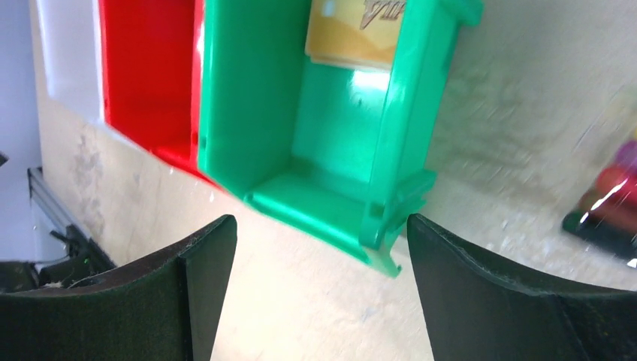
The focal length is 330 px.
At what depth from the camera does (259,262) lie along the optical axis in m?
0.305

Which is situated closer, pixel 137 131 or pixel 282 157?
pixel 282 157

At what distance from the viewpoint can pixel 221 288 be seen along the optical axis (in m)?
0.126

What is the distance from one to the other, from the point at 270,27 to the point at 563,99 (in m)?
0.162

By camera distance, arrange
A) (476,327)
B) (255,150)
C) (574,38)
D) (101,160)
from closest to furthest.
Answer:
(476,327) < (574,38) < (255,150) < (101,160)

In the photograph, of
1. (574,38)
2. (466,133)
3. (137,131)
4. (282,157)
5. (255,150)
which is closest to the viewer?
(574,38)

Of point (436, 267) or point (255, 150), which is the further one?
point (255, 150)

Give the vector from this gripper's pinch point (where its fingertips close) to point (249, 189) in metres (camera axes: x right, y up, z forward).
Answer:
(-0.050, 0.012, 0.077)

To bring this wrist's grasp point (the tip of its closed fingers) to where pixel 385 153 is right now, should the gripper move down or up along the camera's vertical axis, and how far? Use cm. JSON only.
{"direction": "up", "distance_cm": 2.8}

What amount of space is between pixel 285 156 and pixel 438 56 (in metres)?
0.131

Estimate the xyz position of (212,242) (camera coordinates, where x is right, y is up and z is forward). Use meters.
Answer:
(-0.040, -0.020, 0.117)

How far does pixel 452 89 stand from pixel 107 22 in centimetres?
24.2

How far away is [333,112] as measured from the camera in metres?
0.225

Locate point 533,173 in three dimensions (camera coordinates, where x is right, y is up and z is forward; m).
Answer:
(0.108, 0.007, 0.167)

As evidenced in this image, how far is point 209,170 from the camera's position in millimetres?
196

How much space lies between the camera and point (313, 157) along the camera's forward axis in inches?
9.51

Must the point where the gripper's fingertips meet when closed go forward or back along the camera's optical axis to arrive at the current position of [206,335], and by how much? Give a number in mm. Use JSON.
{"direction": "back", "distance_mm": 38}

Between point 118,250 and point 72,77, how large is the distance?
0.276 metres

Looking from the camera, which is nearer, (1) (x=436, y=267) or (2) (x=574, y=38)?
(1) (x=436, y=267)

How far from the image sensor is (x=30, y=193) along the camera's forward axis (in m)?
0.672

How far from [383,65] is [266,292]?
0.226 meters

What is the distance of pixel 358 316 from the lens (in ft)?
0.822

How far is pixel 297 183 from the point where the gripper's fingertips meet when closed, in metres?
0.094

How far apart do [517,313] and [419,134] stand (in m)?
0.118

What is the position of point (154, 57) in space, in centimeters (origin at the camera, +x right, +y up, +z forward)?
(-14.0, 10.5, 26.5)

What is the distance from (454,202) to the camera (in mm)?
193

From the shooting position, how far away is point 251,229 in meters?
0.303
